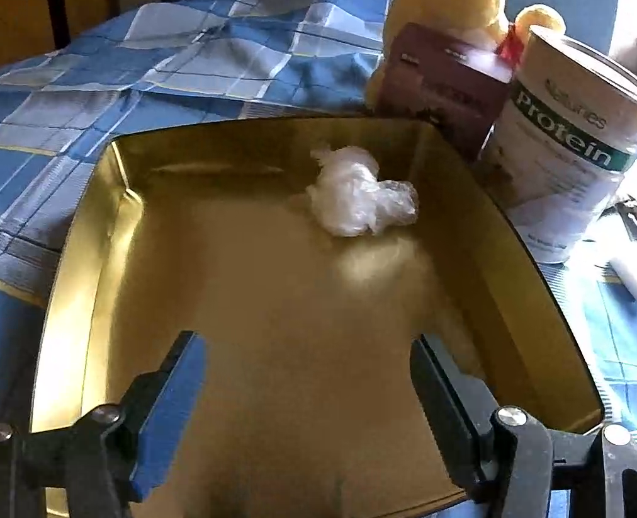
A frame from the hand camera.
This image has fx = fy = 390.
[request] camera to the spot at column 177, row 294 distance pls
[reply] 0.239 m, roughly.
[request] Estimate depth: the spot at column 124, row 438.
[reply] Close to 0.070 m.
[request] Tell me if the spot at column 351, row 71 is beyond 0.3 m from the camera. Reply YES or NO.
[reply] YES.
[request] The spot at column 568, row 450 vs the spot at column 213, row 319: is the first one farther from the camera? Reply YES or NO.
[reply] NO.
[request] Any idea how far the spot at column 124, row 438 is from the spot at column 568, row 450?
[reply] My estimate is 0.099 m.
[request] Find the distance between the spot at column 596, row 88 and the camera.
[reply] That's 0.183 m.
